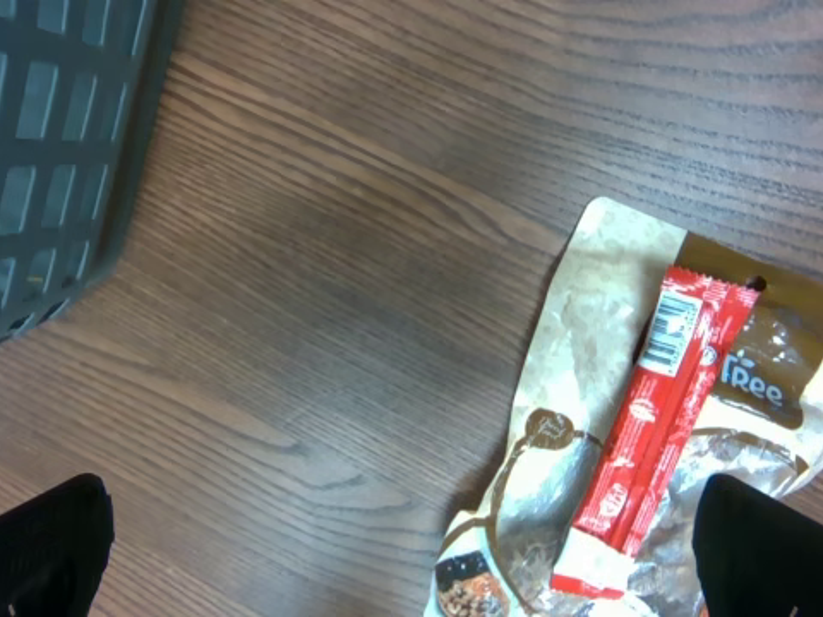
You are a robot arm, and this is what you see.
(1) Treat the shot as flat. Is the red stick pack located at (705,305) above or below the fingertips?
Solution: Above
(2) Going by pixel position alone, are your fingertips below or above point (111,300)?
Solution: Below
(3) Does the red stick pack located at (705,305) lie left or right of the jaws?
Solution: Right
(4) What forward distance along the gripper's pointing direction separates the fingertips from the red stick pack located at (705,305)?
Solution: 0.124 metres
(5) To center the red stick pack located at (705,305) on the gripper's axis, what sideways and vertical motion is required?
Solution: 0.122 metres to the right, 0.021 metres down
